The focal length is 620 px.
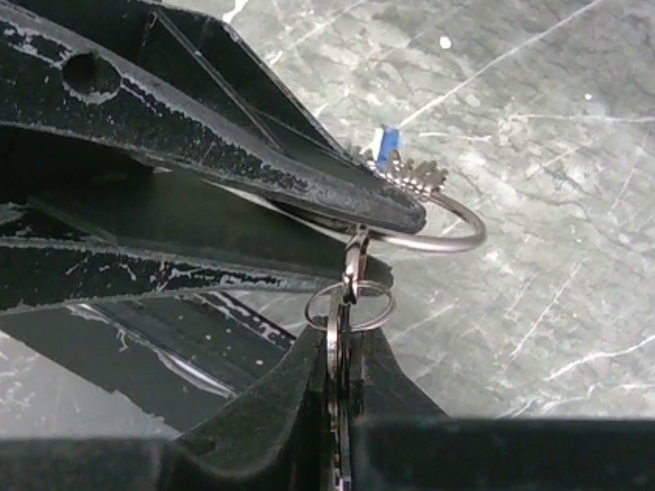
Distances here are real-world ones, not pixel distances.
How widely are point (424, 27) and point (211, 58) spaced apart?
266 millimetres

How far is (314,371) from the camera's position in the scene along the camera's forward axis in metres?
0.110

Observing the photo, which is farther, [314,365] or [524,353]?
[524,353]

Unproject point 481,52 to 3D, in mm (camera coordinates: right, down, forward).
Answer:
(96, -120, 377)

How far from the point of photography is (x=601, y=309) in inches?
16.64

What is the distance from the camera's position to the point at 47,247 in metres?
0.120

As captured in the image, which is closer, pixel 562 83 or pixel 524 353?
pixel 562 83

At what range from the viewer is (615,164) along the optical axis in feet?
1.283

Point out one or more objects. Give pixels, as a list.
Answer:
- keyring (443, 234)
- blue-headed key (385, 141)
- flat silver key (339, 392)

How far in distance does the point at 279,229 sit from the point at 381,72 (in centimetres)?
26.1

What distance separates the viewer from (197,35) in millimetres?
138

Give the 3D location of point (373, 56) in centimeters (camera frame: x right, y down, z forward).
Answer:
(2.9, -11.7, 38.3)

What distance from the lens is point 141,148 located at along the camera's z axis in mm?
116

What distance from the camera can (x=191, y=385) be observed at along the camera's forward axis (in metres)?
0.459

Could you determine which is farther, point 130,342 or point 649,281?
point 130,342

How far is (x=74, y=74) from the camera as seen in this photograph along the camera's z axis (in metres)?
0.105

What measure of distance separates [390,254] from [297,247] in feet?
0.914

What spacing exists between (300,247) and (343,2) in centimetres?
27.2
